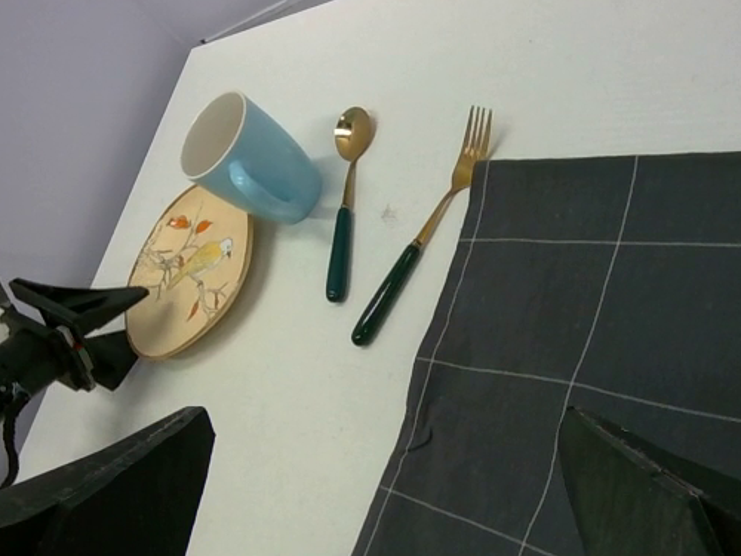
1. To pick up the mug, how wide is it across?
a. 7.4 cm
b. 11.6 cm
c. 4.8 cm
a
2. Depth of the plate from the viewer?
a. 19.9 cm
b. 34.6 cm
c. 60.4 cm
c
3. Which object lies further away from the lens, the gold fork or the gold spoon?
a. the gold fork
b. the gold spoon
b
4. How far would I have to move to get from the cloth at (672, 295) to the gold spoon at (354, 125) in a straight line?
a. 65.2 cm
b. 30.6 cm
c. 14.4 cm
d. 138.8 cm
b
5. The cloth — depth?
a. 16.1 cm
b. 30.4 cm
c. 8.6 cm
d. 57.1 cm
b
6. how far away is the gold fork at (473, 150) from the plate at (194, 257)
a. 32.0 cm
b. 73.5 cm
c. 48.5 cm
a
